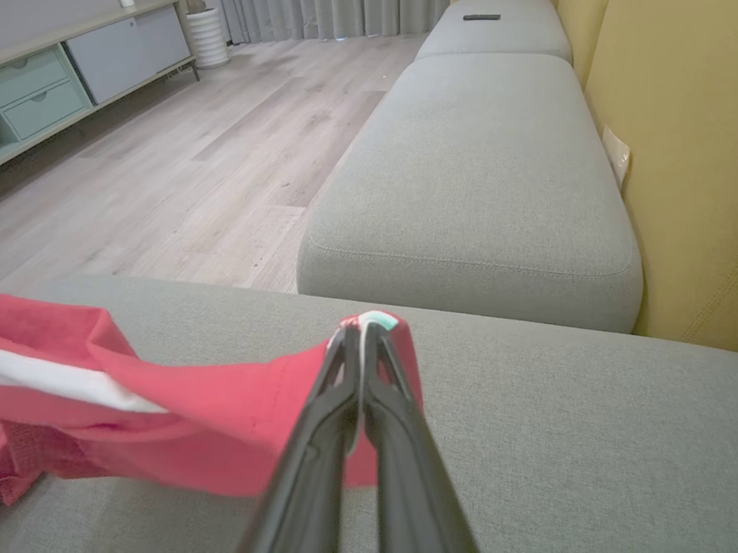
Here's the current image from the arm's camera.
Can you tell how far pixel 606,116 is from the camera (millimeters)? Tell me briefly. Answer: The camera is separated from pixel 606,116 by 971 mm.
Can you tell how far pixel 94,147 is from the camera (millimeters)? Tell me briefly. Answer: The camera is separated from pixel 94,147 by 2063 mm.
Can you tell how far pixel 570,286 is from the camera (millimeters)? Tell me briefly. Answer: The camera is separated from pixel 570,286 by 562 mm.
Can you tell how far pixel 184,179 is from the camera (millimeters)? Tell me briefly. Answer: The camera is separated from pixel 184,179 by 1656 mm.
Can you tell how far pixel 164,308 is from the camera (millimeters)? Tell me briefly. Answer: The camera is separated from pixel 164,308 by 515 mm.
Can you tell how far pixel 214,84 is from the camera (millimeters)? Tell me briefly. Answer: The camera is separated from pixel 214,84 by 2715 mm.
